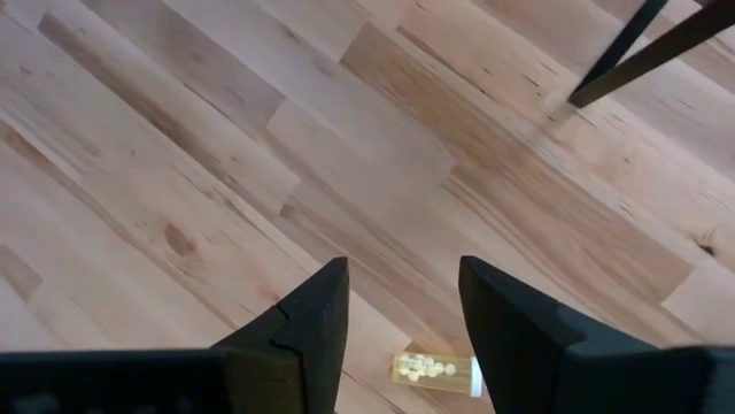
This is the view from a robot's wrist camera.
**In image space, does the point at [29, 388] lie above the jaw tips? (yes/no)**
No.

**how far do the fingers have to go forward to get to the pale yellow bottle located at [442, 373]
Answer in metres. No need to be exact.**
0.12 metres.

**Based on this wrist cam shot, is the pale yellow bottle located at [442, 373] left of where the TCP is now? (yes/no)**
No.

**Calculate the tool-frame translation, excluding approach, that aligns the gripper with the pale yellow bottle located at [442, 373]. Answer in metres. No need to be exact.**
0.04 metres to the right and 0.16 metres down.

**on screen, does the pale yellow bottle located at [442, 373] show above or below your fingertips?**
Below.

